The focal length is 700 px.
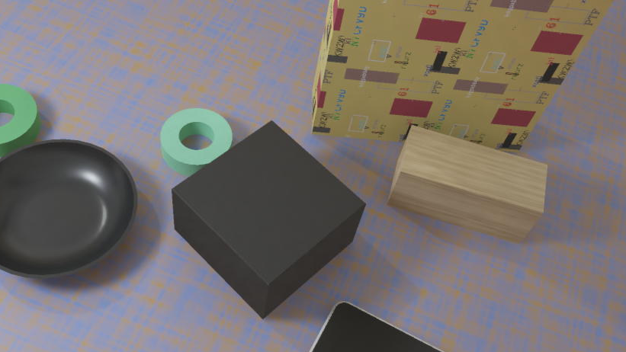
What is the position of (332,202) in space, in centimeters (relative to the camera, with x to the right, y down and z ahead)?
(1.6, 2.1, 55.8)

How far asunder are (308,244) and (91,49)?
326 millimetres

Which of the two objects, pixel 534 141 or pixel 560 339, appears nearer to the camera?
pixel 560 339

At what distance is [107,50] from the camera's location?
702 mm

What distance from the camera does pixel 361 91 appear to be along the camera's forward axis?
623 mm

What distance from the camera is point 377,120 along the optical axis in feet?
2.15

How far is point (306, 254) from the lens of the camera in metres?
0.53

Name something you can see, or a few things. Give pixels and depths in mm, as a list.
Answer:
- block (468, 185): 597 mm
- box (266, 216): 542 mm
- bowl (55, 208): 592 mm

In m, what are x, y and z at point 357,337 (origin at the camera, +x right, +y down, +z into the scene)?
(0.036, 0.129, 0.557)

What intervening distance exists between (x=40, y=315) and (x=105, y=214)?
0.321 feet

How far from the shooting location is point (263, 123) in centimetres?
67.6

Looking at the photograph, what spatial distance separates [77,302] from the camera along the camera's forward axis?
55.3 centimetres

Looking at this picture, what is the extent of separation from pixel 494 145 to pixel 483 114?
5.1 centimetres

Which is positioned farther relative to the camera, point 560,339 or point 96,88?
point 96,88

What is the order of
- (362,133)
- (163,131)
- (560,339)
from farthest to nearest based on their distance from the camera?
1. (362,133)
2. (163,131)
3. (560,339)

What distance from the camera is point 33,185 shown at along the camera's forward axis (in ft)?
1.97

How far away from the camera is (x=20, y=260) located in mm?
555

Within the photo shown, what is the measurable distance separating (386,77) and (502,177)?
0.436ft
